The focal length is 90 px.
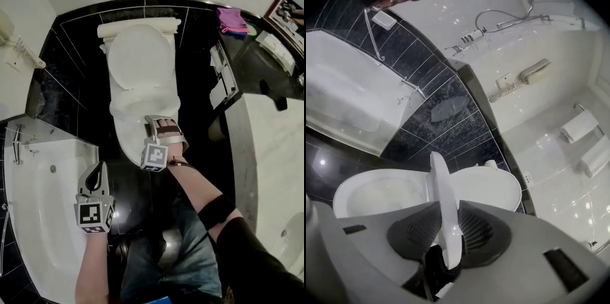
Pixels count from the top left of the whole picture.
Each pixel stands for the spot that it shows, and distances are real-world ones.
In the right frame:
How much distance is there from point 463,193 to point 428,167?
25.02 inches

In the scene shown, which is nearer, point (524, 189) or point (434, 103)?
point (434, 103)

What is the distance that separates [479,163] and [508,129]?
0.37 m

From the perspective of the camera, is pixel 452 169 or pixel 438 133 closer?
pixel 438 133

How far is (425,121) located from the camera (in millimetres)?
465

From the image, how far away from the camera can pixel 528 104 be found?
488 millimetres

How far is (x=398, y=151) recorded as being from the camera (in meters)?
0.63

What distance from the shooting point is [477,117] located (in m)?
0.53

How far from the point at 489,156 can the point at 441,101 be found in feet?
1.76

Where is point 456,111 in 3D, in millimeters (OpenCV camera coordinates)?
(-9, -217, 461)

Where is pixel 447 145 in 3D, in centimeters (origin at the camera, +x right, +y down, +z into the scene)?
(-8.8, -5.0, 71.1)

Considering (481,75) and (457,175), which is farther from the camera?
(457,175)

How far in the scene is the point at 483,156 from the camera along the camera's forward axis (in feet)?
2.42

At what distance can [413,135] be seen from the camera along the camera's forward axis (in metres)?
0.53

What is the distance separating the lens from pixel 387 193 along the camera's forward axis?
1.134 ft

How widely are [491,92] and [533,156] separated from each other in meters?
0.50

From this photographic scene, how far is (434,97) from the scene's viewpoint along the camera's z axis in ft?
1.20
